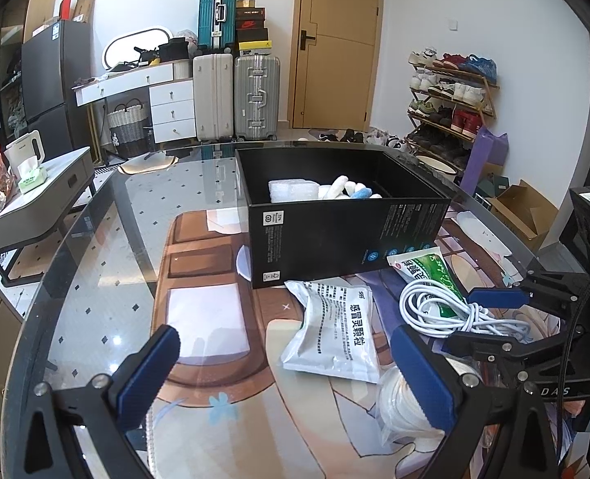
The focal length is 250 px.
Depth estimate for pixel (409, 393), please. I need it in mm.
106 millimetres
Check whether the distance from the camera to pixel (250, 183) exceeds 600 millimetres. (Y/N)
N
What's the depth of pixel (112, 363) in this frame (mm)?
126 millimetres
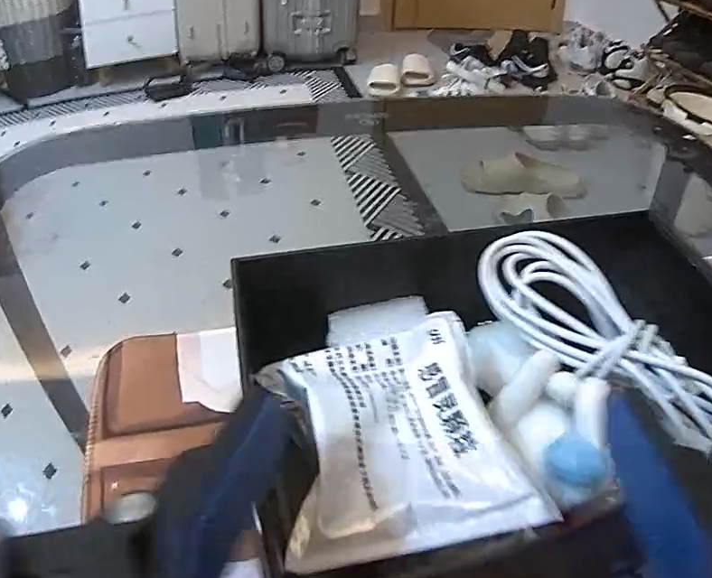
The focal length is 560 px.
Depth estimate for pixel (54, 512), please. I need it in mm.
188 millimetres
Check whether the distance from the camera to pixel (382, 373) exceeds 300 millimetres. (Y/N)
N
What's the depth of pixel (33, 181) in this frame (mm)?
395 millimetres
